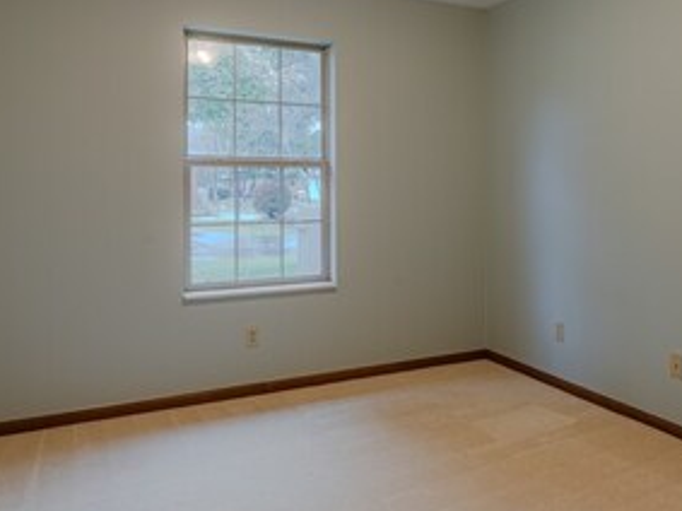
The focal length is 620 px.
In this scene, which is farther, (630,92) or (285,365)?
(285,365)

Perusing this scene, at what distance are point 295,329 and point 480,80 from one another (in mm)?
2096

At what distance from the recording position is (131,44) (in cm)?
335

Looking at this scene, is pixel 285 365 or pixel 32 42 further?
pixel 285 365

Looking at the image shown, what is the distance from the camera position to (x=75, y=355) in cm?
343

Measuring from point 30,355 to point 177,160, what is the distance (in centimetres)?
119

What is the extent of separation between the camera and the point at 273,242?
12.8 feet

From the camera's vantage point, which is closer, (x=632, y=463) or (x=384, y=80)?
(x=632, y=463)

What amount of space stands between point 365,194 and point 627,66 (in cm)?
173

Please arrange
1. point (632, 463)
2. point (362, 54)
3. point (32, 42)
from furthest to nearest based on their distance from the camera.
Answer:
1. point (362, 54)
2. point (32, 42)
3. point (632, 463)

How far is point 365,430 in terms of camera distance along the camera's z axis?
317 centimetres

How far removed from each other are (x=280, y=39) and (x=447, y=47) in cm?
115

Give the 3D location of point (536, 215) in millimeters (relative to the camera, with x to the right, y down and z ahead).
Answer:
(1248, -263, 3811)

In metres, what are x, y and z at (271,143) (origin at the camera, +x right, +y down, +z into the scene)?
(-0.40, -0.70, 3.81)

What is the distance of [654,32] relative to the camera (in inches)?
112

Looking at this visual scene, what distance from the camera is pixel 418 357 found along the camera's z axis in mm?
4231

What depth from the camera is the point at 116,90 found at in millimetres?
3353

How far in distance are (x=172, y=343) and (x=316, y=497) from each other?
1412mm

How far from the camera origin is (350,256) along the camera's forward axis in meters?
3.97

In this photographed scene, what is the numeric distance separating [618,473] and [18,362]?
2837 millimetres

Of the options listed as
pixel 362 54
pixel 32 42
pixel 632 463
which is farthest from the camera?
pixel 362 54

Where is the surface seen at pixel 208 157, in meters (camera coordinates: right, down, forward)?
(-0.73, -0.58, 3.65)

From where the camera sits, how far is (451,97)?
413 cm
